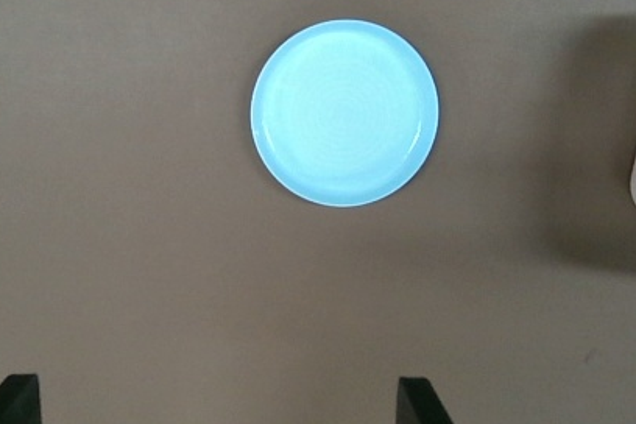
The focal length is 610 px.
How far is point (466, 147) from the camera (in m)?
0.62
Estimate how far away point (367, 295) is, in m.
0.65
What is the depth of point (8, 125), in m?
0.65
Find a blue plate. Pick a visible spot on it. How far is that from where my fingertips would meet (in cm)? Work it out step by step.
Where the fingertips would meet: pixel (218, 411), depth ≈ 16.4 cm
Blue plate: pixel (346, 94), depth ≈ 61.2 cm
Forward = object depth - fingertip depth = 61.2 - 16.4 = 44.8 cm
Right of the fingertips ≈ 10.2 cm
Down from the fingertips ≈ -15.2 cm
Distance = √(forward² + right² + down²) = √(44.8² + 10.2² + (-15.2)²) = 48.4 cm
